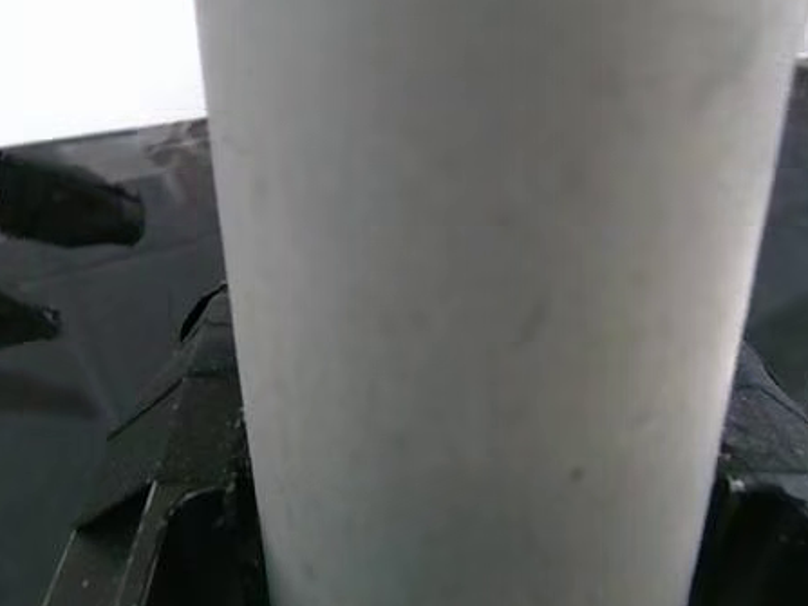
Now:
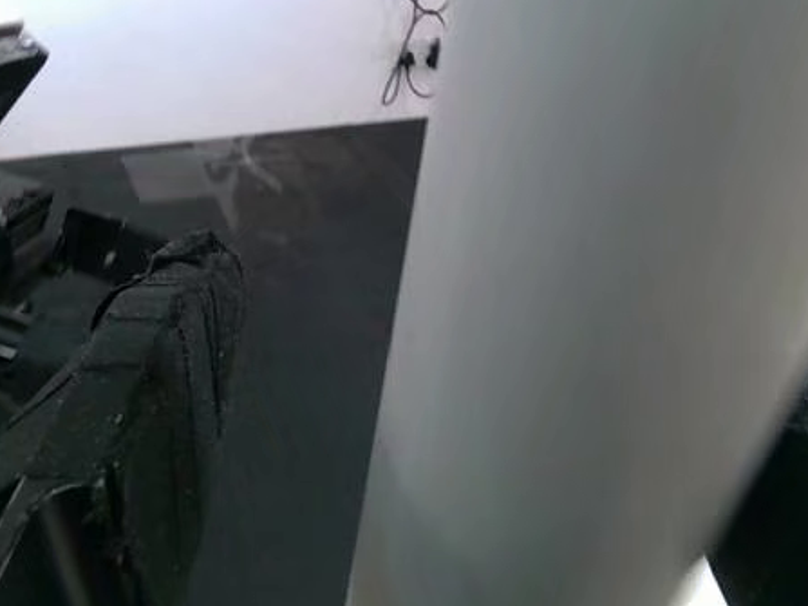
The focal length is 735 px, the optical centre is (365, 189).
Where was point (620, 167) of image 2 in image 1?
out of view
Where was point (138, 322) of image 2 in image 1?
on the gripper
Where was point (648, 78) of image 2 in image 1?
out of view
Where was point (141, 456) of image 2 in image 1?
on the gripper
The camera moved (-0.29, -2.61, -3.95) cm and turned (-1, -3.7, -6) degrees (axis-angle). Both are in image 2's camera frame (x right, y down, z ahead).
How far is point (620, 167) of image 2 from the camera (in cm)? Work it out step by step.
In image 1: out of view, so can't triangulate
Depth by eye ≈ 5.4 cm
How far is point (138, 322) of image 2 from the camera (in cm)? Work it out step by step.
In image 1: it moves with the camera, so can't triangulate
Depth by eye ≈ 7.7 cm
